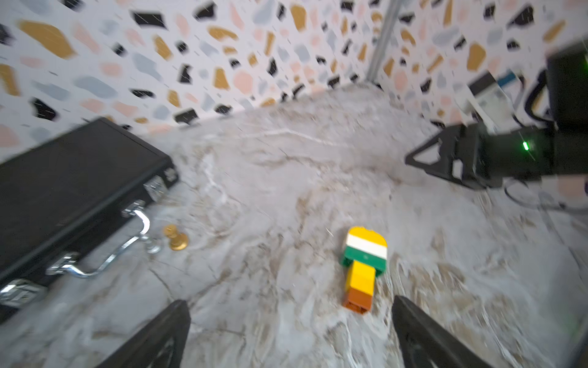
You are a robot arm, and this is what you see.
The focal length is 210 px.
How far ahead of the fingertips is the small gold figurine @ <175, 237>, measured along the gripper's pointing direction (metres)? 0.196m forward.
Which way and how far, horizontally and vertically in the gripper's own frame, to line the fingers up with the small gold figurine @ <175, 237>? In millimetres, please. 180mm left, then 118mm down.
